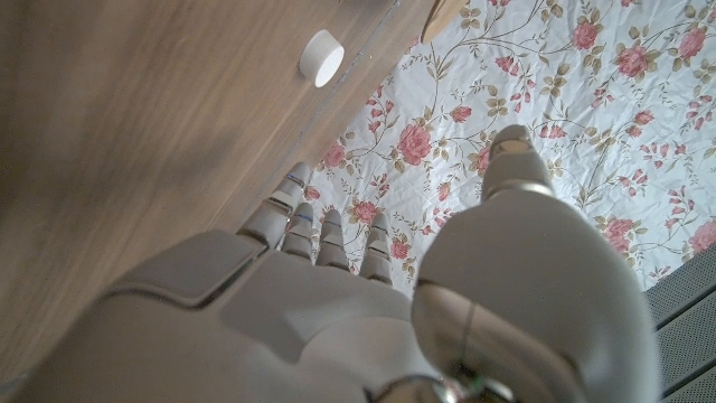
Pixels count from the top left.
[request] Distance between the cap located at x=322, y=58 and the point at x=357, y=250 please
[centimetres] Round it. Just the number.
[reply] 51
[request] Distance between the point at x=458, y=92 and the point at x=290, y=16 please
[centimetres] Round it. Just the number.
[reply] 50
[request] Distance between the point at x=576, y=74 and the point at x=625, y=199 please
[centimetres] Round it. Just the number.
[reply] 30
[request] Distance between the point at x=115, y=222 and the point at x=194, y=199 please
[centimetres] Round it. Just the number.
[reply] 6
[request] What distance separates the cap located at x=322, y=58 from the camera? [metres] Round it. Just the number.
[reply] 0.20
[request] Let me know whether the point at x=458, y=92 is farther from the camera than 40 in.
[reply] No.
